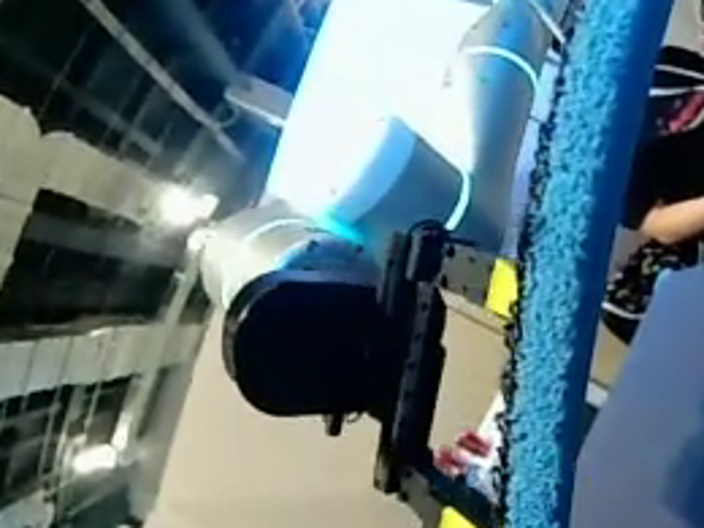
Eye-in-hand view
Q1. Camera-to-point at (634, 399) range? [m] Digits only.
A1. 0.78

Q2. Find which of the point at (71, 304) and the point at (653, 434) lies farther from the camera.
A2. point at (71, 304)

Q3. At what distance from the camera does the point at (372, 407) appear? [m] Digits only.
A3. 0.29

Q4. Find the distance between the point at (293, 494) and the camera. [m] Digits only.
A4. 2.39

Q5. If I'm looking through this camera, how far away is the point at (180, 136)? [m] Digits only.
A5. 6.86

